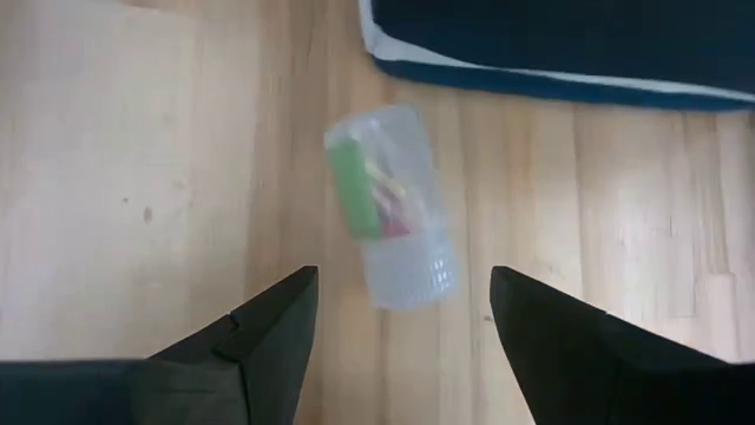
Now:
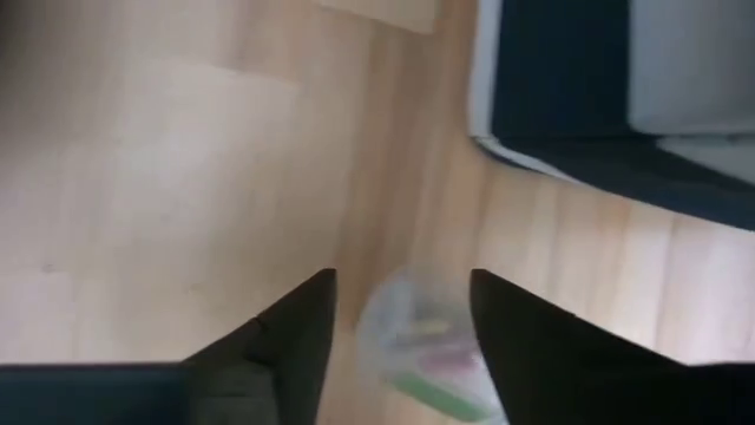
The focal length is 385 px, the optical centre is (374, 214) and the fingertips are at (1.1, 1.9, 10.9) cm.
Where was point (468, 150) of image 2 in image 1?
[366, 70]
